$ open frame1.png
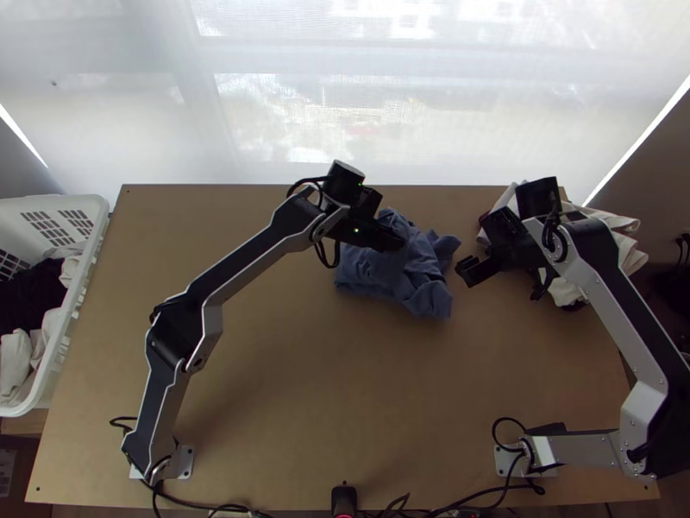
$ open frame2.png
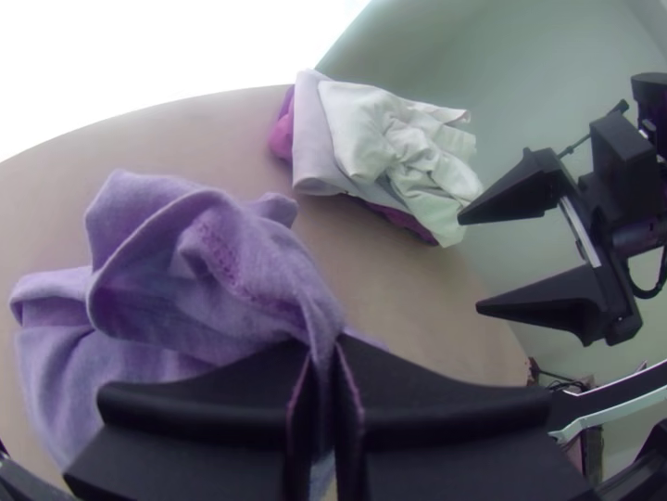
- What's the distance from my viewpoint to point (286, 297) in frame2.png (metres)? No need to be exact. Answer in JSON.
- {"result_m": 0.10}
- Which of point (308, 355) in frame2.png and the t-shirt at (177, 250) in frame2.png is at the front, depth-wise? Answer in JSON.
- {"result": "point (308, 355) in frame2.png"}
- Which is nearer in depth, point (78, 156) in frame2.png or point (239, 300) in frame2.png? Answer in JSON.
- {"result": "point (239, 300) in frame2.png"}
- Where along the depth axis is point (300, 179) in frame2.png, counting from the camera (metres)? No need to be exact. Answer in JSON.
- {"result_m": 0.35}
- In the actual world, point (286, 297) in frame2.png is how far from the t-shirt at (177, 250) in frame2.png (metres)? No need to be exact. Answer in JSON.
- {"result_m": 0.04}
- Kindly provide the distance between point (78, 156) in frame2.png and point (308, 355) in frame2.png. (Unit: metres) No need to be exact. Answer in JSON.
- {"result_m": 0.31}
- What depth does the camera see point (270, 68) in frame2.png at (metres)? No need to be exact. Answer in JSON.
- {"result_m": 0.67}
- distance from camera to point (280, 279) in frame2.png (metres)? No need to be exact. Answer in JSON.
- {"result_m": 0.10}
